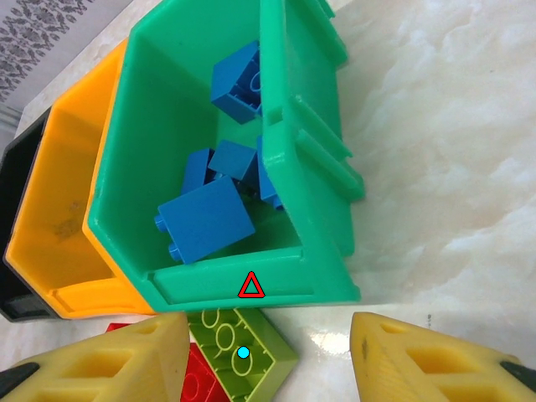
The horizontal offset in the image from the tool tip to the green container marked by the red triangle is 0.008 meters to the left.
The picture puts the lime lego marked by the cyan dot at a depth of 0.162 meters.
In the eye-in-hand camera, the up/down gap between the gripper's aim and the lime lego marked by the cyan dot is 0.064 meters down.
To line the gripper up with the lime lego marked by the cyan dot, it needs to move 0.013 meters to the left.
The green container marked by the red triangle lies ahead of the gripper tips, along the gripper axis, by 0.048 meters.
